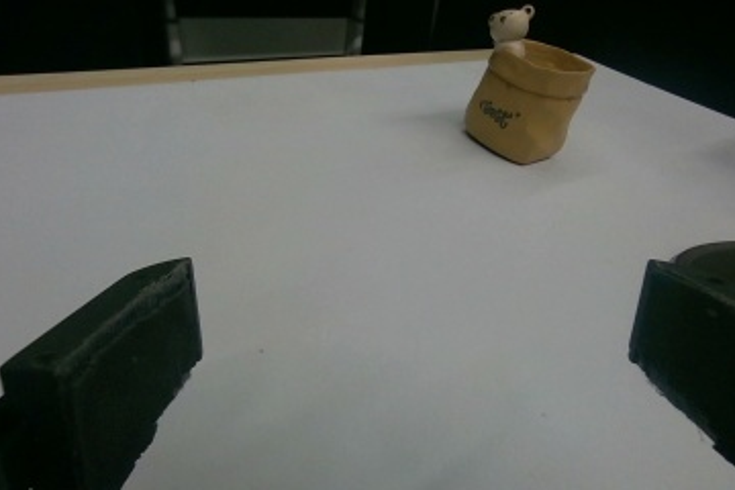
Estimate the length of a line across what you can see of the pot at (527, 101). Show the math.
True size ≈ 7.5 cm
Opposite edges: (487, 68), (576, 108)
Size in pixels = sqrt((576 - 487)^2 + (108 - 68)^2) = 98 px
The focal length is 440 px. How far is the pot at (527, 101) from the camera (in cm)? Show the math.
Distance from the camera = focal length * true size / size in pixels = 440 * 7.5 / 98 = 33.7 cm
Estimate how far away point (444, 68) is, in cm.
53.4
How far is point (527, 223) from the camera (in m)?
0.30
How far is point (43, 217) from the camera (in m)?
0.23
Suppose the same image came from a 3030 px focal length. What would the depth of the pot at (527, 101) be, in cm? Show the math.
Distance from the camera = focal length * true size / size in pixels = 3030 * 7.5 / 98 = 231.9 cm
